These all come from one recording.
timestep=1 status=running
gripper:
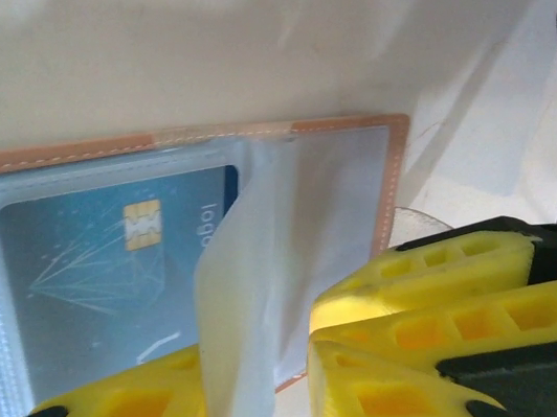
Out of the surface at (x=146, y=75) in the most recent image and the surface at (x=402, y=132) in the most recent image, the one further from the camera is the surface at (x=402, y=132) in the most recent image.
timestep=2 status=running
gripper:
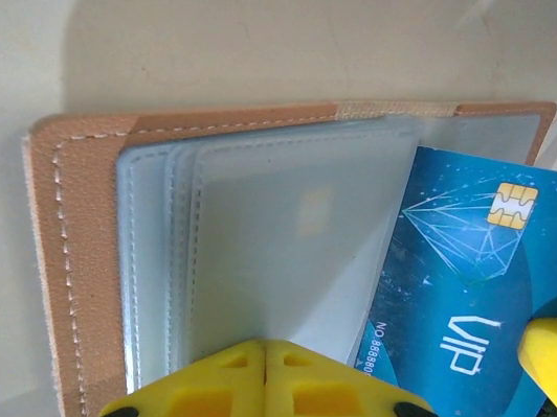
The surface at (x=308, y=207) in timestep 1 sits 0.141 metres from the camera.
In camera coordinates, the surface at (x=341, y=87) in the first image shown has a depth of 0.136 metres.
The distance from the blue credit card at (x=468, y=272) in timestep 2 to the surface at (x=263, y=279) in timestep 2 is 0.056 metres.
